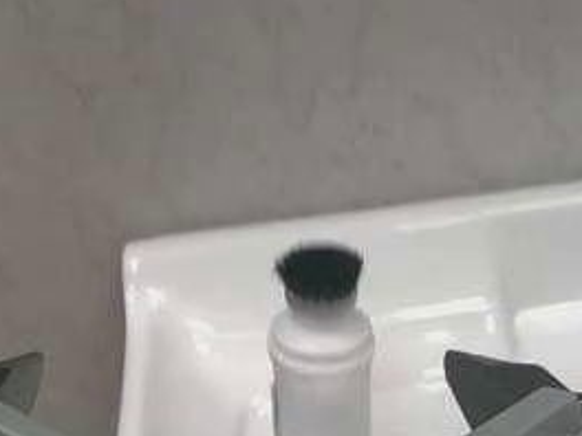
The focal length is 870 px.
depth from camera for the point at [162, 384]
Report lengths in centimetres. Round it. 46 centimetres
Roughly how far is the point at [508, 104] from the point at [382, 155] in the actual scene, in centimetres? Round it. 8 centimetres
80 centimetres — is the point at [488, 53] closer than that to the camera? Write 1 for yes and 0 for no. 1
